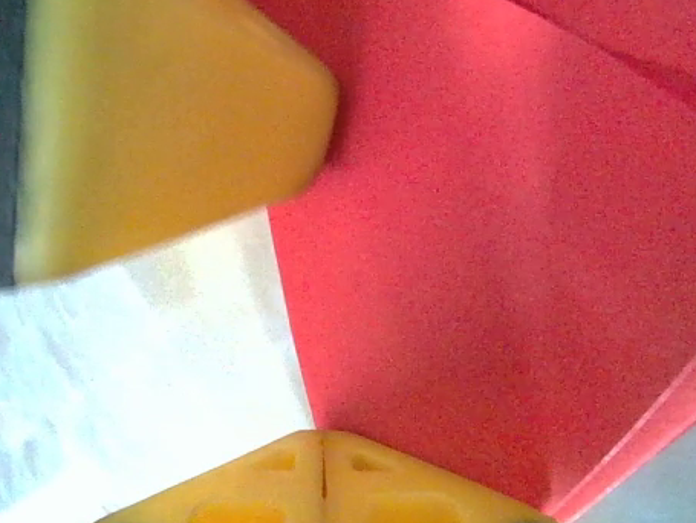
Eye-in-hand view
Input: The paper at 534,246 is less than 0.1 m from camera, true? Reply YES or NO.
Output: YES.
Input: From where this photo was taken, how far away is pixel 357,204? Tell me briefly.
Output: The distance between the lens and pixel 357,204 is 0.081 m.
Input: Is pixel 560,149 more than 0.03 m from where the picture was taken? Reply YES or NO.
Output: YES.
Input: From the camera's point of view, is pixel 418,118 more than 0.03 m away? Reply YES or NO.
Output: YES.
Input: Tell me the distance from the viewpoint to pixel 413,272. Tell me briefly.
Output: The depth of pixel 413,272 is 0.078 m.
